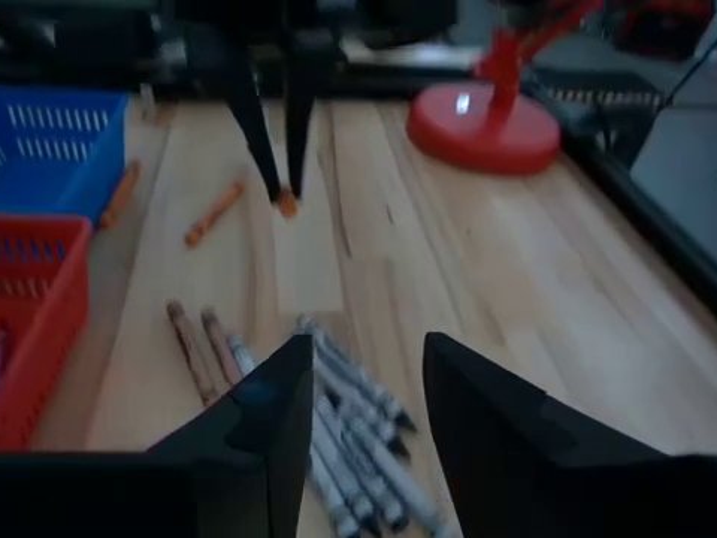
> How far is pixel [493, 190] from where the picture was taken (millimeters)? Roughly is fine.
428 mm
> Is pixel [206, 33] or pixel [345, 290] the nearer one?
pixel [206, 33]
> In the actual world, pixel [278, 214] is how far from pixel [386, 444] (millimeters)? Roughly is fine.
195 mm
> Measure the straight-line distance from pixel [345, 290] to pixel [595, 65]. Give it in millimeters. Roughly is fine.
3410 mm
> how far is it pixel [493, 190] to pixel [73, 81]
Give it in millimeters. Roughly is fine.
416 mm
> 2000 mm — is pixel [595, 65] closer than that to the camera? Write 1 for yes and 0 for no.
0
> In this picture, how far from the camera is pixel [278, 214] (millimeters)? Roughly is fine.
365 mm
